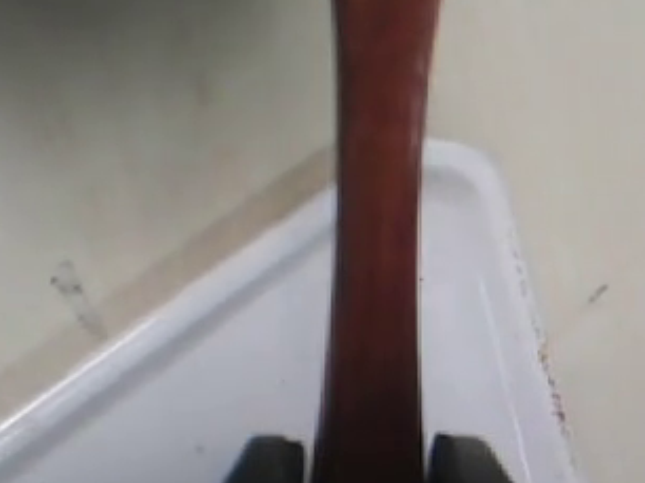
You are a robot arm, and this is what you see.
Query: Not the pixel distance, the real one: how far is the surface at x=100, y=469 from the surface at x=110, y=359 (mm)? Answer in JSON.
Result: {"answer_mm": 29}
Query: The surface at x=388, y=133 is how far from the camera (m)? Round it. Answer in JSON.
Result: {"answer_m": 0.10}
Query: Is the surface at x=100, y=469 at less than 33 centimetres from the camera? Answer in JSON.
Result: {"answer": true}
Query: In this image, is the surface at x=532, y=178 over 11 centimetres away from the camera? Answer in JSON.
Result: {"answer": true}
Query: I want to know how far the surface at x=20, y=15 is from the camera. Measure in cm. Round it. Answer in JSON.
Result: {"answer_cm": 17}
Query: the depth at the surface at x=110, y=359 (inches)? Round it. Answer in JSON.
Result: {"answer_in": 8}
